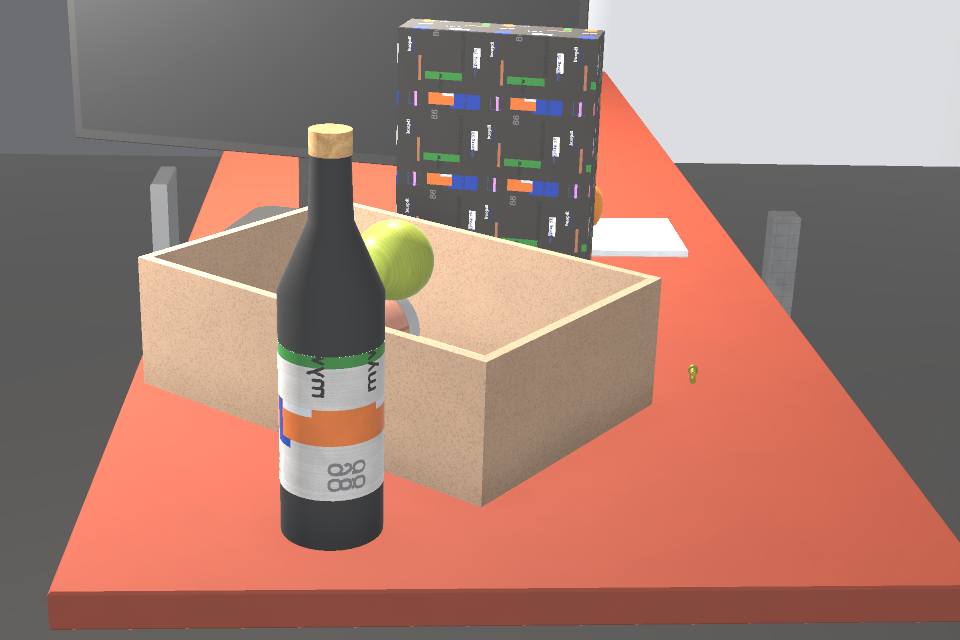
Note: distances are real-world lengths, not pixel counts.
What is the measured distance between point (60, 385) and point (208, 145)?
2125mm

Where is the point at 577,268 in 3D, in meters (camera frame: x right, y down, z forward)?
(0.088, -0.046, 1.338)

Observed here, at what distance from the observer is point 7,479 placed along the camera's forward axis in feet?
10.608

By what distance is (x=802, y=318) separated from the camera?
436.0 centimetres

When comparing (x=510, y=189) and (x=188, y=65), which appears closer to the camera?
(x=510, y=189)

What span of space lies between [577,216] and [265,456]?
0.408 meters

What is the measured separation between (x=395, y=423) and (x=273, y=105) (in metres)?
0.672

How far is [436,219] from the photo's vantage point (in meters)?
1.464

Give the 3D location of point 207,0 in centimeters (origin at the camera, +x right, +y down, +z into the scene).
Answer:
(-31.3, -36.7, 170.6)

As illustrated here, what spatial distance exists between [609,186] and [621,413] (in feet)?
2.615

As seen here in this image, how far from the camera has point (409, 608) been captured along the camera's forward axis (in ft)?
3.369

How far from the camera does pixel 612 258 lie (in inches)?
68.49

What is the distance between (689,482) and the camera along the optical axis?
3.911ft

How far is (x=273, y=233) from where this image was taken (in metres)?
1.430

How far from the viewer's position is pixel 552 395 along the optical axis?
46.85 inches

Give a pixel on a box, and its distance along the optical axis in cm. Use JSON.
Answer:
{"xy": [500, 130], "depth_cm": 142.1}

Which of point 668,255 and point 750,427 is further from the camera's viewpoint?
point 668,255

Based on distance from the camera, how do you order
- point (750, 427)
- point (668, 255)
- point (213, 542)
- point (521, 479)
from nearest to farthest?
point (213, 542), point (521, 479), point (750, 427), point (668, 255)
